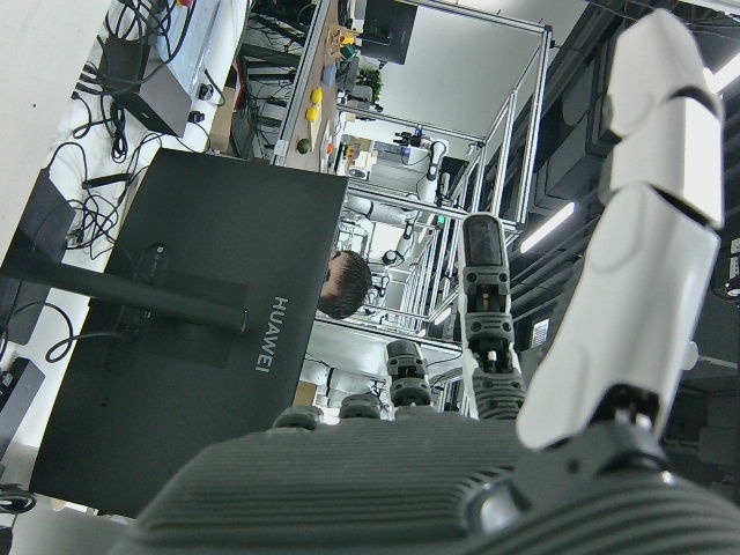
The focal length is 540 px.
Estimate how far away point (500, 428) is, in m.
0.112
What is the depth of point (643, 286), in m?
0.087
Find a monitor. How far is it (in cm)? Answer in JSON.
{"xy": [229, 231], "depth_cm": 79.8}
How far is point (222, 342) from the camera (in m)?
0.740
